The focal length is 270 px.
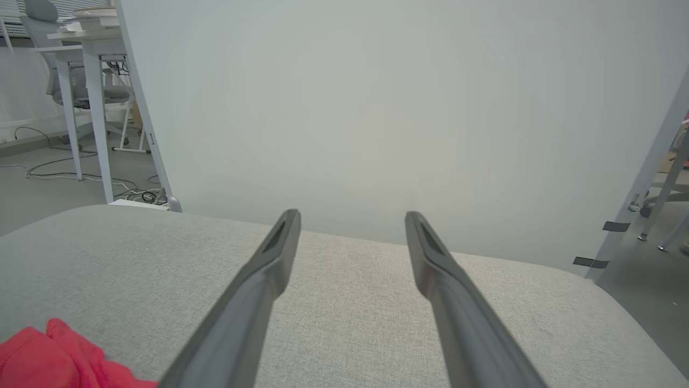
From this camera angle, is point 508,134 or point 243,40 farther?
point 243,40

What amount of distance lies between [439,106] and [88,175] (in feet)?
7.874

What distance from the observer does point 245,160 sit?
0.728 meters

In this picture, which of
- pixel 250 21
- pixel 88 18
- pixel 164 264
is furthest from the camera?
pixel 88 18

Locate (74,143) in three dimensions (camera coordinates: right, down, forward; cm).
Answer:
(-173.6, -32.1, 163.5)

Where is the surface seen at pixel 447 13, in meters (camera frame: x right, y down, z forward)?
(0.183, -0.313, 0.454)

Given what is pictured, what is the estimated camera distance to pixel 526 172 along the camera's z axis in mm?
521

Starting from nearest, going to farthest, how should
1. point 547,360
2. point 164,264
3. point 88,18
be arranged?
point 547,360, point 164,264, point 88,18

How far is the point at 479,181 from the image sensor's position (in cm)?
55.7

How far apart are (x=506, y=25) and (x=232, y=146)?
66.2 centimetres

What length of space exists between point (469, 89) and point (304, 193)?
44.9cm

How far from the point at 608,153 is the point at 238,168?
0.830 meters

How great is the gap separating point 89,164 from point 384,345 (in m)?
2.713

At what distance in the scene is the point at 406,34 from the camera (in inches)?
19.18

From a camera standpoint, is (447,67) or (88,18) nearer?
(447,67)

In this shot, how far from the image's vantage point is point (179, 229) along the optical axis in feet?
1.594

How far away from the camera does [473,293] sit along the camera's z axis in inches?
2.74

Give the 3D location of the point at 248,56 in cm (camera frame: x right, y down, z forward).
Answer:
(-21.4, -31.0, 59.8)

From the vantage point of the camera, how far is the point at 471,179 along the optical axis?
560mm

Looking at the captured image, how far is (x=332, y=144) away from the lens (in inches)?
24.68

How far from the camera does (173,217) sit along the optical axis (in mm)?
534

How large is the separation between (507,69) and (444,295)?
0.531 metres
